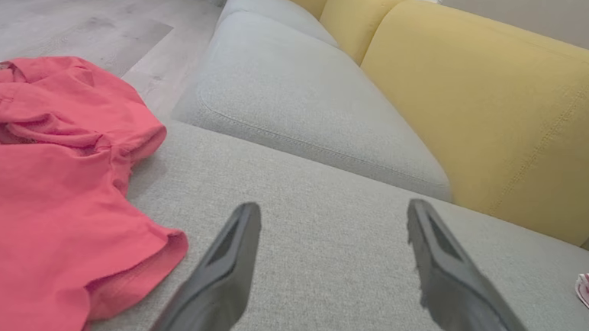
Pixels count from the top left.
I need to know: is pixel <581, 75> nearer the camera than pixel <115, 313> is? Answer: no
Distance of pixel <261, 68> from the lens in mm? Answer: about 818 millimeters
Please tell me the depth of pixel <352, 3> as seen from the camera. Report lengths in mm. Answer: about 2026 millimeters
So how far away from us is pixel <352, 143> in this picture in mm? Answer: about 687 millimeters
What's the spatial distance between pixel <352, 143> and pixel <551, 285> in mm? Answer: about 390 millimeters
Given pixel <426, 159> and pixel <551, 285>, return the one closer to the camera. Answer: pixel <551, 285>
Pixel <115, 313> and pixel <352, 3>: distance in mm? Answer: about 2096 millimeters
